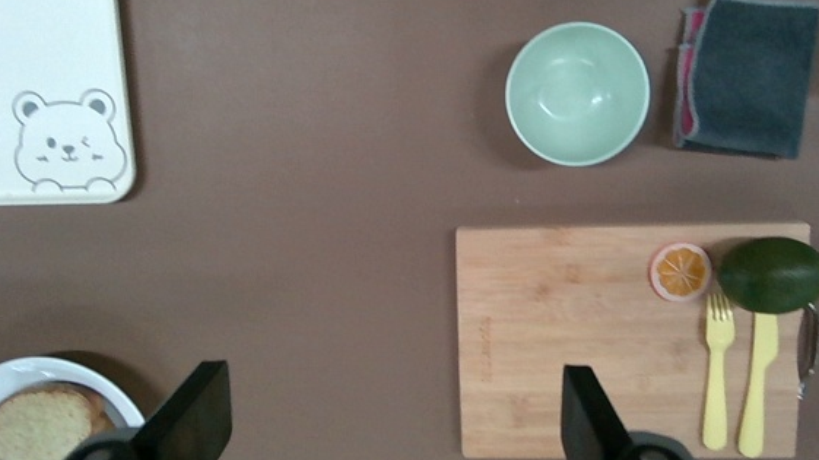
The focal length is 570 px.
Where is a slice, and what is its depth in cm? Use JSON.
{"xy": [679, 269], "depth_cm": 52.9}
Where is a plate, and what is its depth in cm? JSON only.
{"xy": [18, 374], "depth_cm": 57.2}
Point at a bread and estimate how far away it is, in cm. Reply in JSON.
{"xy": [41, 422], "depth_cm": 55.2}
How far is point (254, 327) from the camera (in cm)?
58.0
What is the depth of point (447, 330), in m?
0.57
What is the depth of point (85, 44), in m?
0.55
